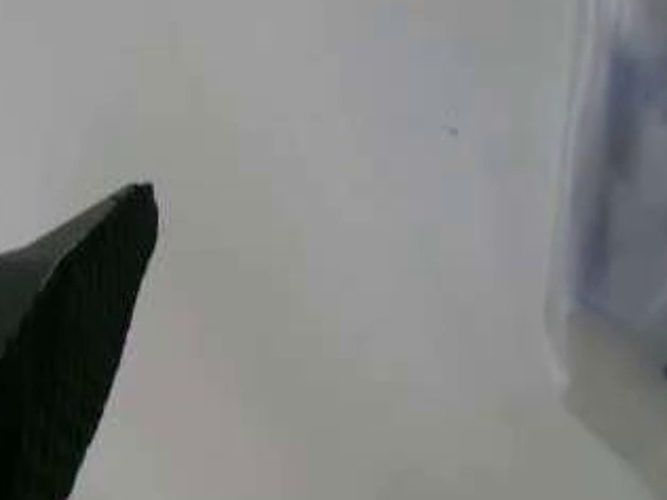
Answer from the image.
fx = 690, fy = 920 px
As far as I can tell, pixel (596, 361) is 232 mm from the camera.
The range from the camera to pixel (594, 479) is 273 mm.
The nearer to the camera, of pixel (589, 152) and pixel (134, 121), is pixel (589, 152).
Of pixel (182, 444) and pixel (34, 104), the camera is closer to pixel (34, 104).
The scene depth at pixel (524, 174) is 231 mm.
